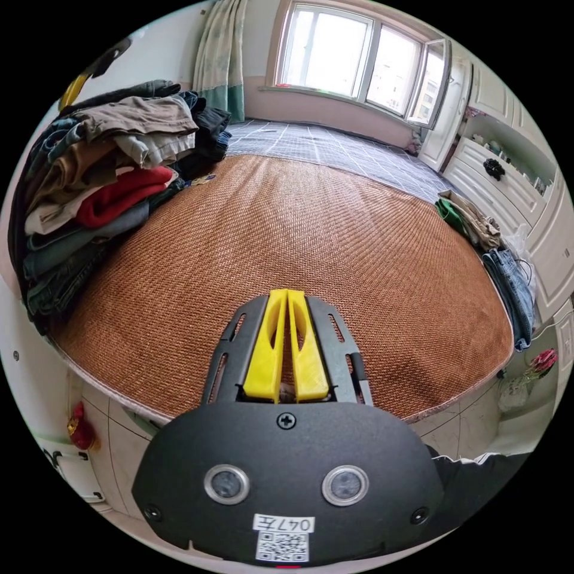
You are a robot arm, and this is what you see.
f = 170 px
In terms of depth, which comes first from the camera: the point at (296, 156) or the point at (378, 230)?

point at (378, 230)

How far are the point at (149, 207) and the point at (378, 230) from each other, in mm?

1028

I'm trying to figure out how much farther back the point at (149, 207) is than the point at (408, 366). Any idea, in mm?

153

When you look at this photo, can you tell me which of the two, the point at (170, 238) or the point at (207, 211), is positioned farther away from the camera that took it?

point at (207, 211)

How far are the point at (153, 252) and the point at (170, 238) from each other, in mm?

74

